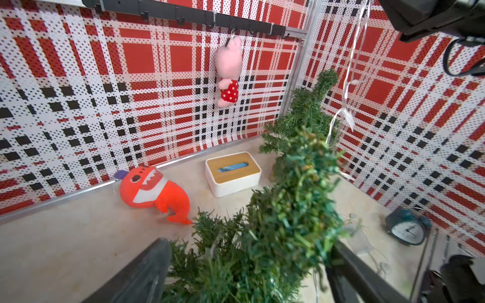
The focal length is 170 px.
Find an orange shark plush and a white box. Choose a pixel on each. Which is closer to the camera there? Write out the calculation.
Orange shark plush: pixel (147, 190), depth ≈ 44.9 cm
White box: pixel (241, 178), depth ≈ 56.9 cm
Compare the depths: 44.9 < 56.9
Closer to the camera: orange shark plush
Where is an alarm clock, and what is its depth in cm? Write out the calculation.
Position in the image: (410, 227)
Edge pixels: (399, 240), (413, 213)
Size in pixels = sqrt((413 - 399)^2 + (240 - 213)^2) = 30 px
Real size ≈ 9.3 cm
Depth = focal length * real size / size in pixels = 170 * 9.3 / 30 = 52.7 cm
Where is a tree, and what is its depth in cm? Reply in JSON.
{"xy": [292, 238], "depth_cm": 8.8}
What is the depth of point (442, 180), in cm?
56.4
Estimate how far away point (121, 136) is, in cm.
54.0
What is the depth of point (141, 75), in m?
0.483
